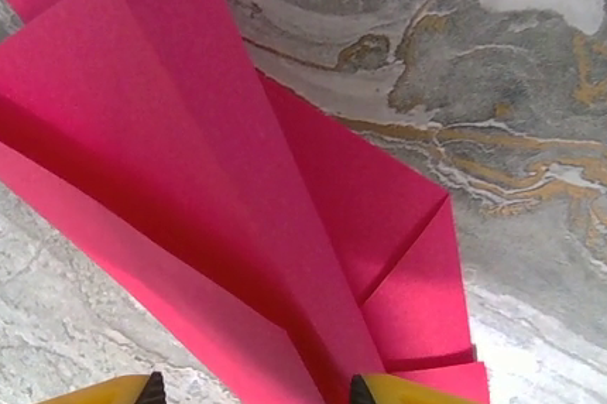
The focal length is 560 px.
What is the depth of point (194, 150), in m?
0.104
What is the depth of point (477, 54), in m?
0.101
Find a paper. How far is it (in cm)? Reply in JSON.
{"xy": [292, 252], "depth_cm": 11.1}
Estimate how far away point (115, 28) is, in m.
0.097
